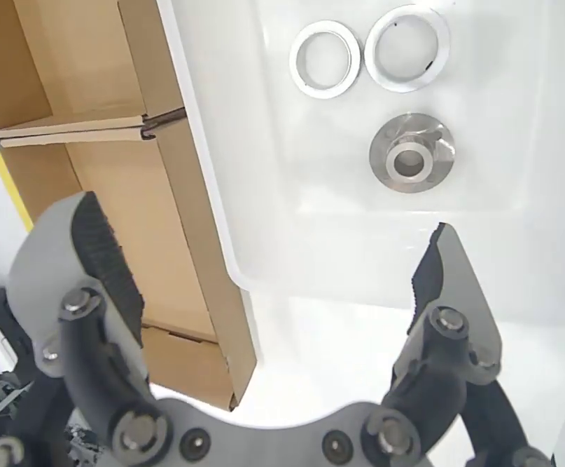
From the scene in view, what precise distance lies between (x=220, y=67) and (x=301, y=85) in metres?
0.073

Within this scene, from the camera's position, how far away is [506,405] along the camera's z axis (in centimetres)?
7.9

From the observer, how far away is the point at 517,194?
0.743ft

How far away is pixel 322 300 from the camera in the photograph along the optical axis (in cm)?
33.7

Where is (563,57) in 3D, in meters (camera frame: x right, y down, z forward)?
(0.160, -0.099, 0.181)

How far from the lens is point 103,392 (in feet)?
0.220

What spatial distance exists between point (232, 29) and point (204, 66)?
3.8cm

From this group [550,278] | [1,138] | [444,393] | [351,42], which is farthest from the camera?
[1,138]

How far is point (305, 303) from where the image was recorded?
34.7 cm

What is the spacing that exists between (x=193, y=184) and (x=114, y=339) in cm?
21.1

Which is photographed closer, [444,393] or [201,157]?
[444,393]

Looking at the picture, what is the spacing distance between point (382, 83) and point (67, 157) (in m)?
0.361

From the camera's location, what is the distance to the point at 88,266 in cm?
8.6

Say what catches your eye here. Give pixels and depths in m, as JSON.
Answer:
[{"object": "flanged silver metal hub", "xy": [409, 161], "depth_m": 0.226}]

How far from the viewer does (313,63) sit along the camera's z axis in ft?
0.758

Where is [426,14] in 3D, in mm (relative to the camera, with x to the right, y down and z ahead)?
(86, -130, 191)

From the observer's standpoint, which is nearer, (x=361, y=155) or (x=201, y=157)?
(x=361, y=155)

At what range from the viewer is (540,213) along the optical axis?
0.226 metres
